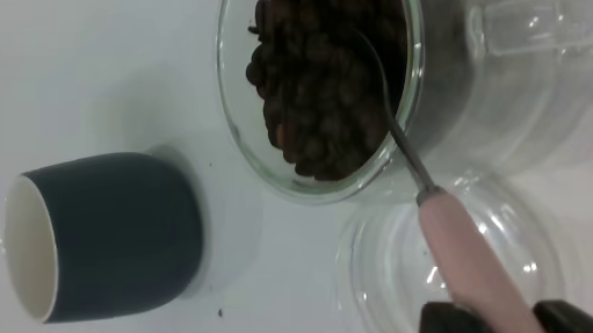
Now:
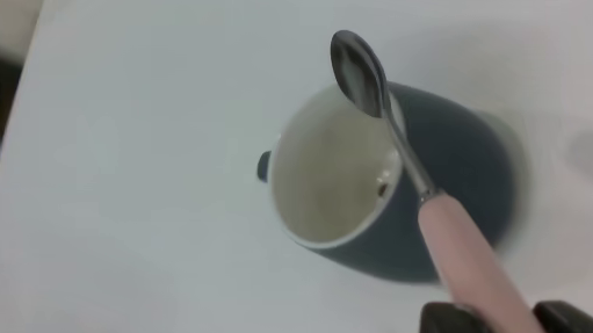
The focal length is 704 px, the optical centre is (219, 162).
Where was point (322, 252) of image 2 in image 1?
[48, 322]
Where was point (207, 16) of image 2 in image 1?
[1, 121]
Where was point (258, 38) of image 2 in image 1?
[34, 130]
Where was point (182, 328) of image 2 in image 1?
out of view
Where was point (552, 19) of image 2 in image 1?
[175, 57]
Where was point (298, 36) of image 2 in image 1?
[55, 120]
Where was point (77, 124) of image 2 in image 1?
out of view
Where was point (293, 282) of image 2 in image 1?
[116, 328]
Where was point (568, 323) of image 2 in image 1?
on the gripper
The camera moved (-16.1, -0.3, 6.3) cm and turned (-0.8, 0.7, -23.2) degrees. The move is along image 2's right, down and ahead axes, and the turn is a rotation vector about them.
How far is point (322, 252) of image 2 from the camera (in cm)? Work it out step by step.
In image 1: (48, 322)
Lens distortion: small
With the camera's turn undone = (48, 322) rotated by (0.8, -0.7, 23.2) degrees = (-8, 231)
Parallax in x = -8 − 322 = -330 px
Pixels from centre = -8 − 219 = -227 px
Depth = (focal length × move right − pixels from centre × move ahead) / parallax = (704 × (-16.1) − (-227) × 6.3) / (-330) = (-11334.4 − (-1430.1)) / (-330) = -9904.3 / (-330) = 30.0 cm
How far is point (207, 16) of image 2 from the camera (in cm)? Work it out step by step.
In image 1: (1, 121)
Lens distortion: small
With the camera's turn undone = (1, 121) rotated by (0.8, -0.7, 23.2) degrees = (27, 26)
Parallax in x = 27 − 207 = -180 px
Pixels from centre = 27 − 219 = -192 px
Depth = (focal length × move right − pixels from centre × move ahead) / parallax = (704 × (-16.1) − (-192) × 6.3) / (-180) = (-11334.4 − (-1209.6)) / (-180) = -10124.8 / (-180) = 56.2 cm
